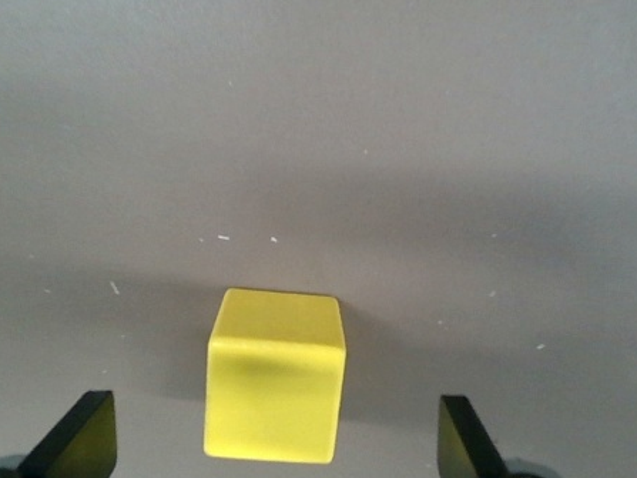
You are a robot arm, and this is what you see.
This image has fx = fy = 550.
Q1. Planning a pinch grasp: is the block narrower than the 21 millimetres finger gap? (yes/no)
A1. No

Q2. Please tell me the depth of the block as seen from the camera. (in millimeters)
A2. 201

